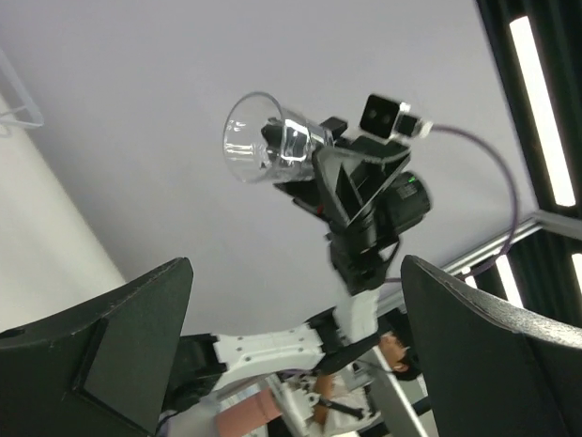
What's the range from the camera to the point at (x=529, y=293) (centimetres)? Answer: approximately 306.4 cm
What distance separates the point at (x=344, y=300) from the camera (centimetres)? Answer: approximately 53.7 cm
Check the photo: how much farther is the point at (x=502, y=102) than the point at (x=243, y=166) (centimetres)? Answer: approximately 57.7 cm
